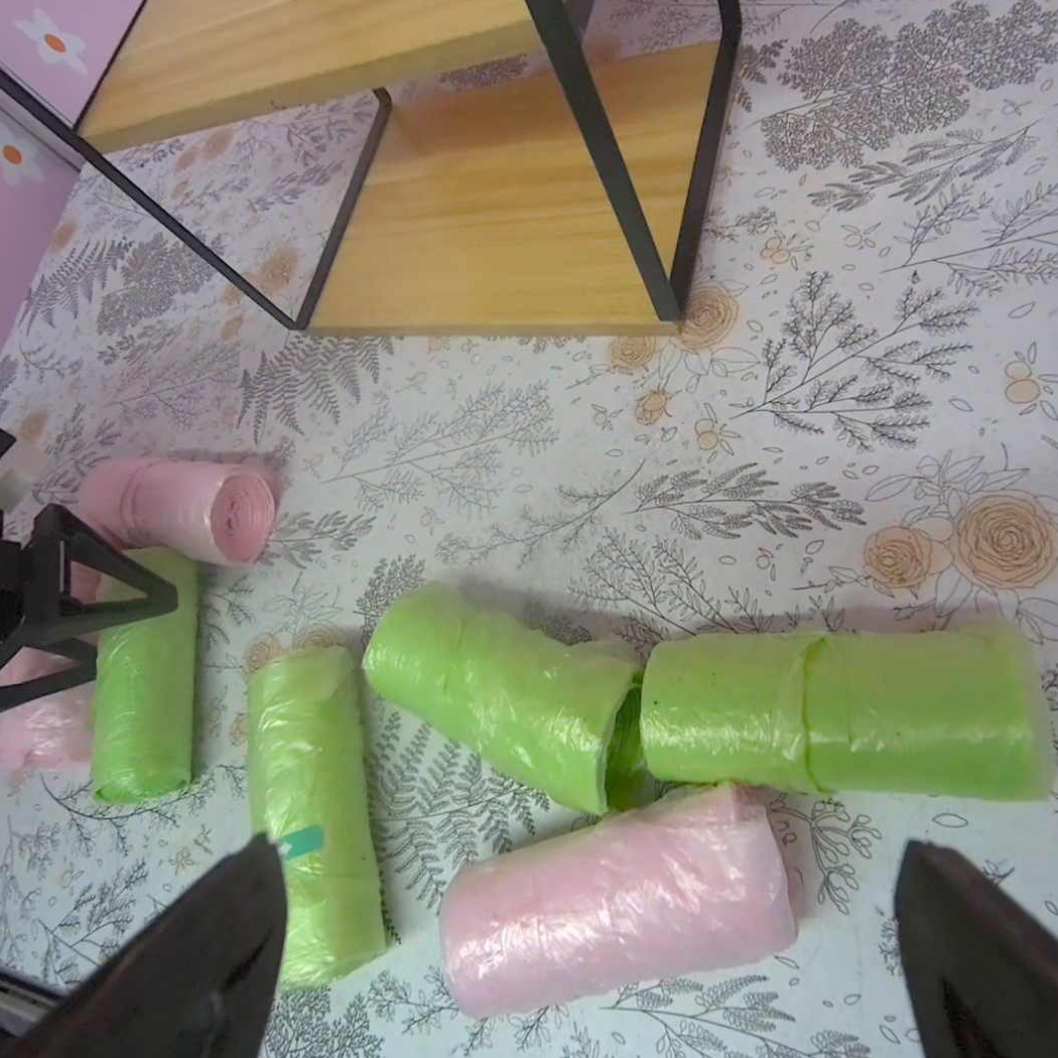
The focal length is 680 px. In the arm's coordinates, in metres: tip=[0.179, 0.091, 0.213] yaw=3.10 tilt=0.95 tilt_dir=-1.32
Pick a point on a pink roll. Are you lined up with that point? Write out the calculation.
Pink roll: pixel (659, 893)
Where the gripper would land, going straight down: (764, 867)
Gap right in the picture ≈ -0.039 m
Gap up in the picture ≈ -0.009 m
Picture right, in the arm's axes = (cos(yaw), sin(yaw)) = (cos(3.10), sin(3.10)) = (-0.999, 0.042)
Picture up, in the arm's axes = (-sin(yaw), cos(yaw)) = (-0.042, -0.999)
Move = gap right * picture right + gap up * picture up = -0.039 * (-0.999, 0.042) + (-0.009) * (-0.042, -0.999) = (0.039, 0.007) m
New position = tip + move = (0.179, 0.091) + (0.039, 0.007) = (0.218, 0.098) m
Length of the move = sqrt(0.039^2 + 0.007^2) = 0.040 m
Lined up (within 0.02 m)? 0.040 >= 0.02, so no
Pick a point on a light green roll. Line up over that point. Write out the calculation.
Light green roll: pixel (525, 695)
Where the gripper would land, going straight down: (764, 867)
Gap right in the picture ≈ -0.092 m
Gap up in the picture ≈ 0.059 m
Picture right, in the arm's axes = (cos(yaw), sin(yaw)) = (cos(3.10), sin(3.10)) = (-0.999, 0.042)
Picture up, in the arm's axes = (-sin(yaw), cos(yaw)) = (-0.042, -0.999)
Move = gap right * picture right + gap up * picture up = -0.092 * (-0.999, 0.042) + 0.059 * (-0.042, -0.999) = (0.089, -0.063) m
New position = tip + move = (0.179, 0.091) + (0.089, -0.063) = (0.268, 0.028) m
Length of the move = sqrt(0.089^2 + (-0.063)^2) = 0.109 m
Lined up before moving (within 0.02 m)? 0.109 >= 0.02, so no
